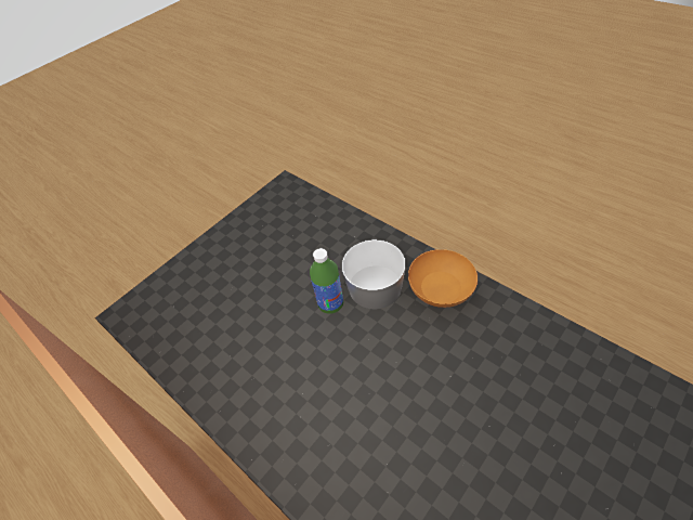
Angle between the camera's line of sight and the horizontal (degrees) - 51 degrees
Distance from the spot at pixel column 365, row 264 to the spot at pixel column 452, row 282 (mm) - 232 mm
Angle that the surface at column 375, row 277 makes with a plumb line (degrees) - 90 degrees
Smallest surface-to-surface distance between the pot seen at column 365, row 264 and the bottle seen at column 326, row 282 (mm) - 13 mm
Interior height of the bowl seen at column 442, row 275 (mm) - 50 mm
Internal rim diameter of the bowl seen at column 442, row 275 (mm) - 165 mm
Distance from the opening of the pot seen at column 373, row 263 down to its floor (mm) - 96 mm
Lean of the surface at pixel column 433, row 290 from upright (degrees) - 90 degrees
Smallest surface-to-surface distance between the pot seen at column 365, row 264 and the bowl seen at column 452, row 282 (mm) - 11 mm
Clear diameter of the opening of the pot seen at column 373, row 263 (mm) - 152 mm
